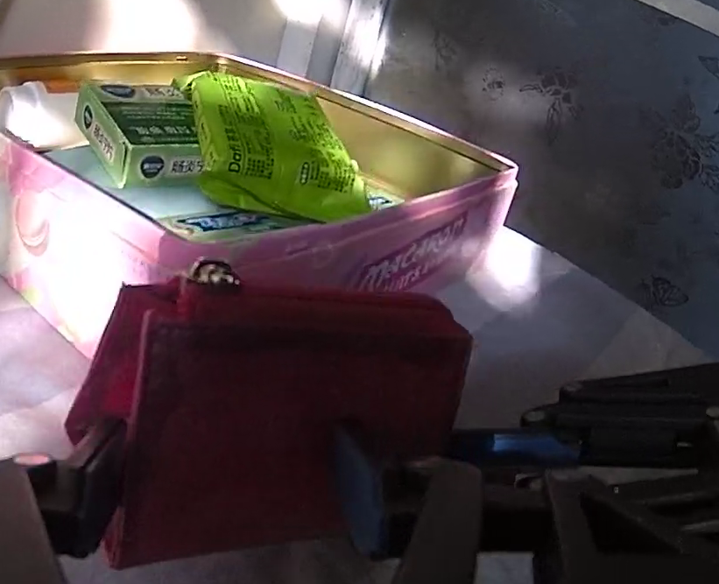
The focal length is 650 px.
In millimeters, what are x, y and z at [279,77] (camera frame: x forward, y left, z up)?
(540, 65, 185)

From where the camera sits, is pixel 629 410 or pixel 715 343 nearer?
pixel 629 410

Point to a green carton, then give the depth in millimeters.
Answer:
[139, 132], 315 millimeters

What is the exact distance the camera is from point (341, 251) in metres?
0.27

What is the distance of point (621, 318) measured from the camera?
0.46 meters

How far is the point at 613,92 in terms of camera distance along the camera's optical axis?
1.909 ft

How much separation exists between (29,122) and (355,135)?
9.90 inches

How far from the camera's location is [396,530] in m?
0.11

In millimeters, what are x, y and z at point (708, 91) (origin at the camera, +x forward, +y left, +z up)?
(529, -335, 179)

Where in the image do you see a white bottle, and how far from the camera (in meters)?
[25,106], 0.386 meters

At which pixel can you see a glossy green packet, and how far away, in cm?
(279, 145), 31.0 cm

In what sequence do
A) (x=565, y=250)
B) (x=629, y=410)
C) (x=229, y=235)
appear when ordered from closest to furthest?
1. (x=629, y=410)
2. (x=229, y=235)
3. (x=565, y=250)

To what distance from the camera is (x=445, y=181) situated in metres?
0.48

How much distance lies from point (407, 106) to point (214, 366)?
2.053ft

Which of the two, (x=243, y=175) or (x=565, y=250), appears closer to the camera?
(x=243, y=175)

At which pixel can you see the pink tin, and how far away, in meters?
(87, 250), 0.229 meters

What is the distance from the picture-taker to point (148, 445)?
0.13m

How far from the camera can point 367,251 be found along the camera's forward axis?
286 millimetres

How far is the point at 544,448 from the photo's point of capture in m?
0.20

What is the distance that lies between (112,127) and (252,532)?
24.3cm

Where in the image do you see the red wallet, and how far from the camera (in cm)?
(288, 410), 14.0 cm

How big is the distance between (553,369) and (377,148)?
0.767 feet
